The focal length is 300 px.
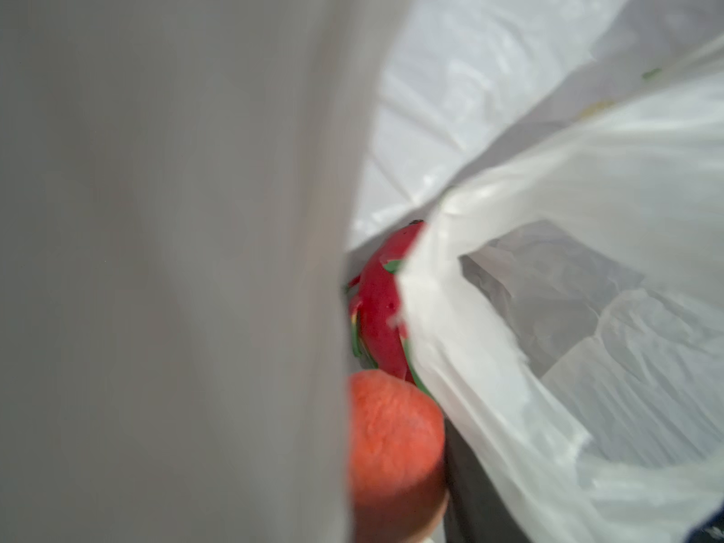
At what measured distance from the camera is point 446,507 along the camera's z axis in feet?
0.27

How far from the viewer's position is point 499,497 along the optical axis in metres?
0.07

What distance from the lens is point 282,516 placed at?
6.5 centimetres

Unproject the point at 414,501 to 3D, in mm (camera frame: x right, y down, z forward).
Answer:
(13, 55, 78)

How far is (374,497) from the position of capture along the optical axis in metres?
0.08

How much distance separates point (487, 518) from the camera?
0.06m

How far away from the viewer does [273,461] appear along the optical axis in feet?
0.44

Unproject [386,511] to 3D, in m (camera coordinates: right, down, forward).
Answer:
(0.006, 0.057, 0.079)

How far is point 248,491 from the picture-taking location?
13.6 cm

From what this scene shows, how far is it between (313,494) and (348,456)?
0.042 feet

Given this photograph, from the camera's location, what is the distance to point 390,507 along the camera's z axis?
0.08 m

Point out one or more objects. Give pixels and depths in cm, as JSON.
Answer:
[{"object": "red-peach fruit", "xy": [393, 447], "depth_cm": 8.1}]
